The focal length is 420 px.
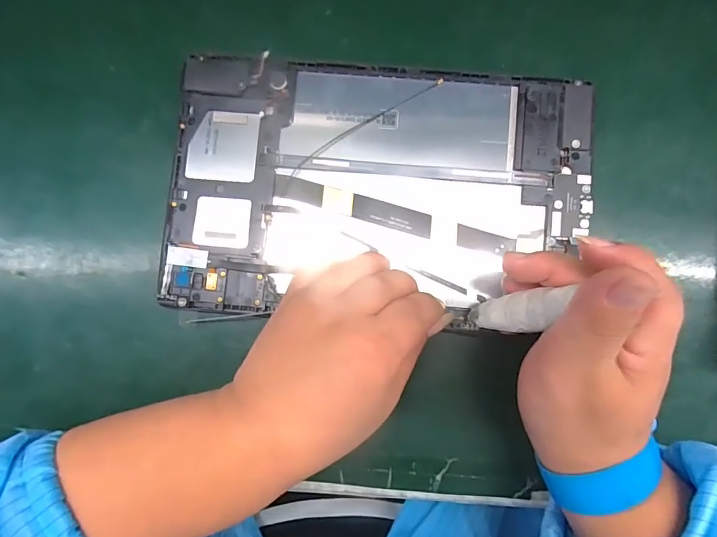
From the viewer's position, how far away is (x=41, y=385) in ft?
0.855

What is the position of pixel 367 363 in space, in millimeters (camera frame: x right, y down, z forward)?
(4, 40, 178)

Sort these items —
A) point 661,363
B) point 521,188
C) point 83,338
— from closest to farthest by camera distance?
1. point 661,363
2. point 521,188
3. point 83,338

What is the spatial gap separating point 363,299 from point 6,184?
0.248 m

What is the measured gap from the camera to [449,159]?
0.793ft

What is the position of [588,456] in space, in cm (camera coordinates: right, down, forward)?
(9.8, 8.0, 17.4)

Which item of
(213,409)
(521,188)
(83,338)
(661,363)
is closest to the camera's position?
(661,363)

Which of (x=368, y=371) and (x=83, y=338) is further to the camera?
(x=83, y=338)

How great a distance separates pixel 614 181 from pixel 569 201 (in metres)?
0.044

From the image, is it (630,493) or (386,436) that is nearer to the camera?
(630,493)

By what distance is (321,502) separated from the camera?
10.49 inches

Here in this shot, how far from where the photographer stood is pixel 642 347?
157mm

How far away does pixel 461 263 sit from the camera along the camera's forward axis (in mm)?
237

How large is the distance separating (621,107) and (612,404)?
0.620ft

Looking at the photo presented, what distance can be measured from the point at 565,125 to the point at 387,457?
0.715 ft

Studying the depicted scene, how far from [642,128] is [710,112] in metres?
0.041

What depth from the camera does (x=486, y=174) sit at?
23.8cm

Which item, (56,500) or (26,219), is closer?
(56,500)

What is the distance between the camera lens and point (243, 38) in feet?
0.853

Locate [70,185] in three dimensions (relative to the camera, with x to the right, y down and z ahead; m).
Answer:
(-0.181, -0.053, 0.271)

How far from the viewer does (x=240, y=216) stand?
0.248 metres

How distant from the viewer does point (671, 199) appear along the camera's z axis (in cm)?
24.6

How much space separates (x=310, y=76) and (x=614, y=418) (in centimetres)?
23.3
